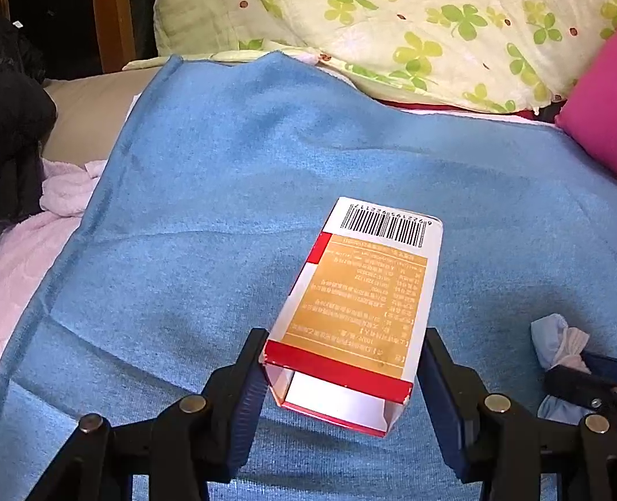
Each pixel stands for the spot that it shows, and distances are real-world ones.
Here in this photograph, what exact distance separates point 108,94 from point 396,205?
0.466 m

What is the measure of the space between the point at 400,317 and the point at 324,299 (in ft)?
0.080

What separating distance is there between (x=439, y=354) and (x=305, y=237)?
7.35 inches

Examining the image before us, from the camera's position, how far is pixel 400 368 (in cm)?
9.3

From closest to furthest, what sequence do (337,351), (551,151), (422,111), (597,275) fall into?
(337,351), (597,275), (551,151), (422,111)

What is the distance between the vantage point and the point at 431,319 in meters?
0.216

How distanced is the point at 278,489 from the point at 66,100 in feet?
2.012

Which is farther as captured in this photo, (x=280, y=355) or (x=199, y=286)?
(x=199, y=286)

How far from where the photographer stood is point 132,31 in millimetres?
577

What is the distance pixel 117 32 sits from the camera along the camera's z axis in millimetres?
531

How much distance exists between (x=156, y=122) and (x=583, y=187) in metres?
0.521

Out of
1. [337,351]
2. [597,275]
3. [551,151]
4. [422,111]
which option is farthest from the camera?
[422,111]

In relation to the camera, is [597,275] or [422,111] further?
[422,111]

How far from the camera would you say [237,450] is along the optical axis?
7.5 centimetres

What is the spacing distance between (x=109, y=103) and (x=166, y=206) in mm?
263

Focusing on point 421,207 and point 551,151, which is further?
point 551,151

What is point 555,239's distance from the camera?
0.262 m

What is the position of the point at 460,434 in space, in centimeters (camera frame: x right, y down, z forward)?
(3.4, 4.3, 6.8)

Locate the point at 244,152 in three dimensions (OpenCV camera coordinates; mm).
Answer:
(-72, -107, 373)

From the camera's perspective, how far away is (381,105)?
0.469m

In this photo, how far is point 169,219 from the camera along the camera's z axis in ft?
0.979

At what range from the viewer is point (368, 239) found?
12.7 centimetres

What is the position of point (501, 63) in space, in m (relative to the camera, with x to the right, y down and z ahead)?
(0.389, -0.389, 0.572)
